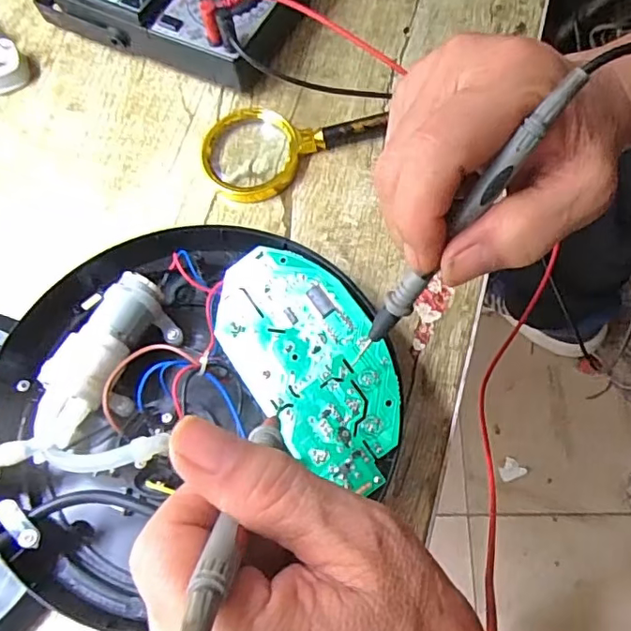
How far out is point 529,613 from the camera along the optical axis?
2.252 feet

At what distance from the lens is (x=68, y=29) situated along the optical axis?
17.18 inches

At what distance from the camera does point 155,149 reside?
1.312 feet

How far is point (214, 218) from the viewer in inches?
14.88

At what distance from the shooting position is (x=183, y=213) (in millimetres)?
383

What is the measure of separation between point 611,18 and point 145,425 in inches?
31.28

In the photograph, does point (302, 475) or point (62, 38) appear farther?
point (62, 38)

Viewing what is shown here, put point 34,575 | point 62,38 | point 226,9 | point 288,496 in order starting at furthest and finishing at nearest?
point 62,38, point 226,9, point 34,575, point 288,496

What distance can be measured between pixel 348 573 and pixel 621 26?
2.736 feet

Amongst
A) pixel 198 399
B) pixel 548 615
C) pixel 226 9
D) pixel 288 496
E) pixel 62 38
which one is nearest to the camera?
pixel 288 496

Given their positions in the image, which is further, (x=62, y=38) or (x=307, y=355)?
(x=62, y=38)

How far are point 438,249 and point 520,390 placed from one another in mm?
682

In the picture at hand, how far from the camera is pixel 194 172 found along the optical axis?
0.39 m

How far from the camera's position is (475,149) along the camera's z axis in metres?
0.18

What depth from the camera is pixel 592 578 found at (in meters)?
0.70

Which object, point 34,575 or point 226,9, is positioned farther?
point 226,9

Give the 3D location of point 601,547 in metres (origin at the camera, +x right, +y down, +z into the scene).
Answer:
(0.388, 0.314, 0.711)

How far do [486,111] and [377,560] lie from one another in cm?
14.8

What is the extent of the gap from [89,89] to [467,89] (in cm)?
33.9

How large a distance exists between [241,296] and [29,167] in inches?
8.92

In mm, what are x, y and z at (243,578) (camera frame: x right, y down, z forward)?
(-20, 71, 144)

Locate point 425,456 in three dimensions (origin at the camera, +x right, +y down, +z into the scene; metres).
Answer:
(0.065, 0.083, 0.312)

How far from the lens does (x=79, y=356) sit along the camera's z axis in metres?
0.29
